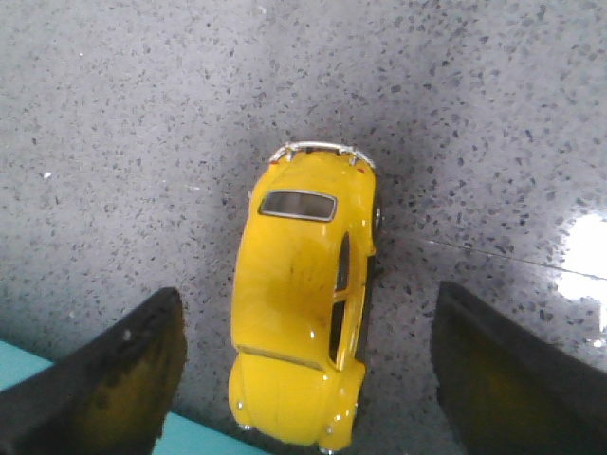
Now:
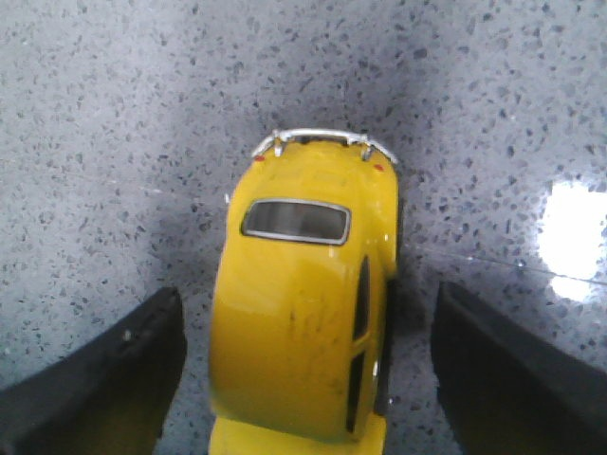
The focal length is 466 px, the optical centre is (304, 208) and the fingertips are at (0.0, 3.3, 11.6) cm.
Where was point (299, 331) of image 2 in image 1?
[296, 280]
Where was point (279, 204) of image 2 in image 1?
[286, 193]
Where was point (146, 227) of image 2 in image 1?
[187, 216]
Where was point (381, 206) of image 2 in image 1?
[362, 198]
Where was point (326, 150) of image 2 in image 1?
[324, 157]
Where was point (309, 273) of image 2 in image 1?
[304, 240]
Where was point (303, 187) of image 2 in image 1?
[304, 182]
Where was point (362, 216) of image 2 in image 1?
[346, 204]
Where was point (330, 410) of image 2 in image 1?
[317, 339]
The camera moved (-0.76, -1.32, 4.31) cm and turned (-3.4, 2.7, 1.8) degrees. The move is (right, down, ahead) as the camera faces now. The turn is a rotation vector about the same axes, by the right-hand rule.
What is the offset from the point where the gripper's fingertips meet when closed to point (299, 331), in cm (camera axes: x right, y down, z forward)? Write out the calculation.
In image 1: (296, 280)
Lens distortion: small
Corrected for the turn = (296, 280) rotated by (3.4, -2.7, -1.8) degrees = (276, 253)
Parallax in y = 253 - 331 = -78 px
Pixels from centre = 253 - 208 = 45 px
Depth = (focal length * move down - pixels from centre * move ahead) / parallax = (466 * (-1.32) - 45 * 4.31) / (-78) = (-615.12 - 193.95) / (-78) = -809.07 / (-78) = 10.4 cm
Right of the camera = (x - centre x) * depth / focal length = (299 - 304) * 10.4 / 466 = -0.1 cm
Down from the camera = (y - centre y) * depth / focal length = (331 - 208) * 10.4 / 466 = 2.7 cm
From the fingertips = (right, down, depth) - fingertips = (-0.1, 2.7, 10.4) - (0.0, 3.3, 11.6) = (-0.1, -0.6, -1.2) cm
Is that point where the fingertips would close? yes
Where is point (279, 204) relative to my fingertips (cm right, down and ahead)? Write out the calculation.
In image 1: (286, 193)
Lens distortion: small
Corrected for the turn = (286, 193) rotated by (3.4, -2.7, -1.8) degrees = (263, 166)
Parallax in y = 166 - 204 = -38 px
Pixels from centre = 166 - 208 = -42 px
Depth = (focal length * move down - pixels from centre * move ahead) / parallax = (466 * (-1.32) - (-42) * 4.31) / (-38) = (-615.12 - (-181.02)) / (-38) = -434.1 / (-38) = 11.4 cm
Right of the camera = (x - centre x) * depth / focal length = (279 - 304) * 11.4 / 466 = -0.6 cm
Down from the camera = (y - centre y) * depth / focal length = (204 - 208) * 11.4 / 466 = -0.1 cm
From the fingertips = (right, down, depth) - fingertips = (-0.6, -0.1, 11.4) - (0.0, 3.3, 11.6) = (-0.6, -3.4, -0.2) cm
Is that point where the fingertips would close? no
